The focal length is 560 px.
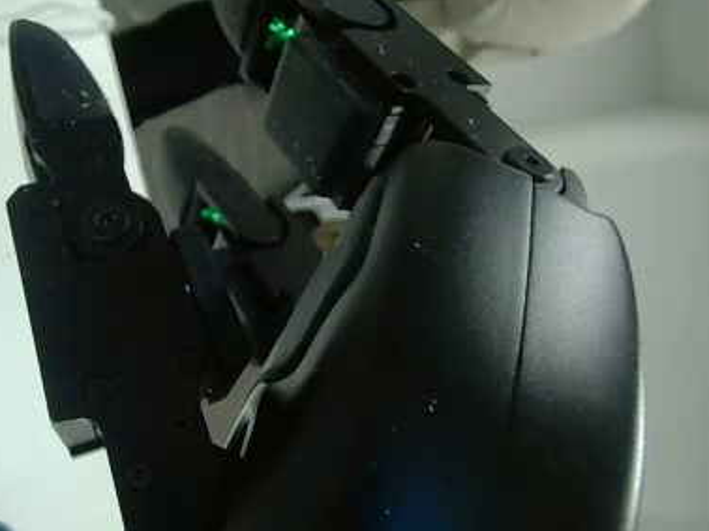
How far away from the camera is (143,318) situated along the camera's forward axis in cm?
7.6

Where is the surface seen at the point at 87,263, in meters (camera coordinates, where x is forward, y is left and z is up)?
(0.077, 0.039, 0.000)

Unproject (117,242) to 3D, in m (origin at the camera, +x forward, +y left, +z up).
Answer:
(0.079, 0.035, 0.003)

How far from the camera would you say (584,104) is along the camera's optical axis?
3739mm

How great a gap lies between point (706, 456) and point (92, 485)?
386.9 cm

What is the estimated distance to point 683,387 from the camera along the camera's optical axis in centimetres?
349.8

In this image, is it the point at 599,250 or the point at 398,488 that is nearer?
the point at 398,488

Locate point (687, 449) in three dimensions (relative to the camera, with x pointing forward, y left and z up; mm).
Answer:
(3546, -1817, -1026)

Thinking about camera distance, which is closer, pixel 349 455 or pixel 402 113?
pixel 349 455

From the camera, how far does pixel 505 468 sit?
6.0cm

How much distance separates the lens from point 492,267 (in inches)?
2.82

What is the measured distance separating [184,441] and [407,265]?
3.6cm

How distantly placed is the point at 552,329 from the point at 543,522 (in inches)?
0.84

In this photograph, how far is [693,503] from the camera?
3.575 m

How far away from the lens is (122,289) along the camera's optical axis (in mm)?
77

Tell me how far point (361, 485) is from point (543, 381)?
0.024m

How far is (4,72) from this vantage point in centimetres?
33.7

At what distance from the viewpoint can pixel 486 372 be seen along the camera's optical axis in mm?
65

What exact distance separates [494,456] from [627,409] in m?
0.018
